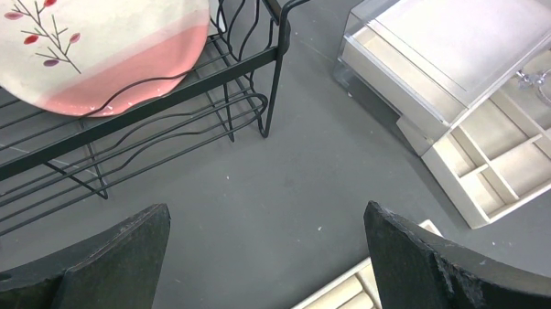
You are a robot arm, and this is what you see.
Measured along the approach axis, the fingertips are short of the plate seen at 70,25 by 21.5 centimetres.
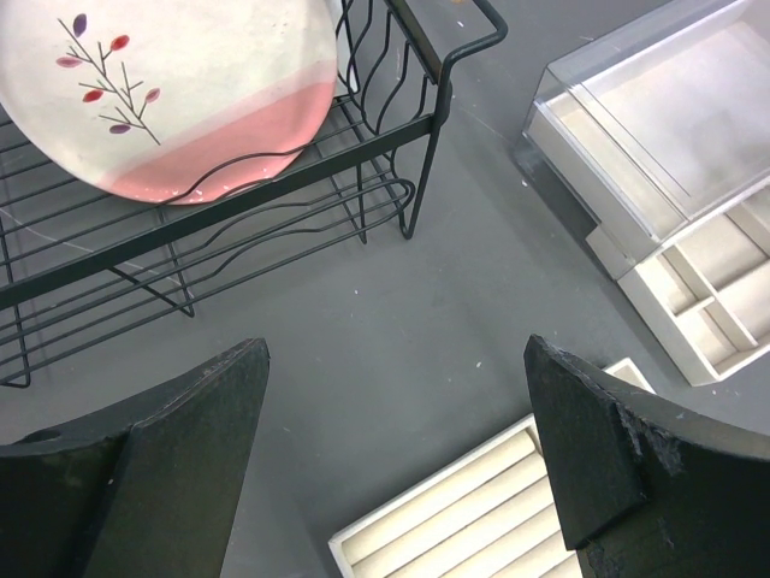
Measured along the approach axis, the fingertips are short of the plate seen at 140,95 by 21.2 centimetres.
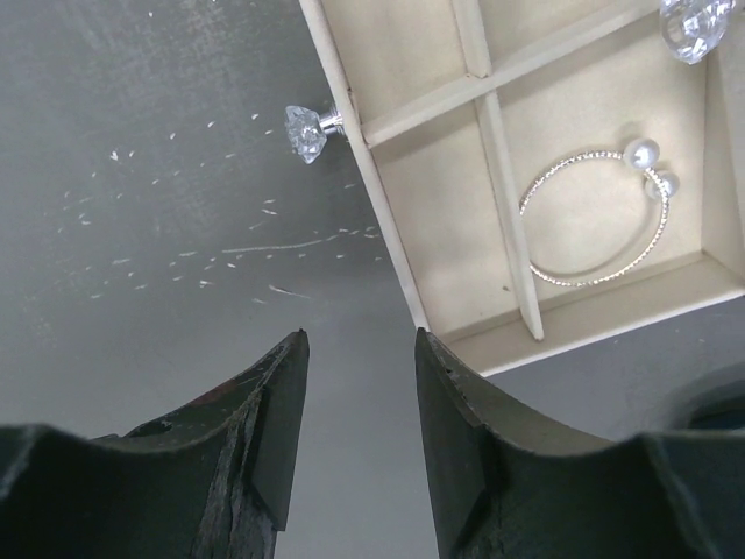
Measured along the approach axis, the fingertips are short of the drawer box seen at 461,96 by 5.8 centimetres.
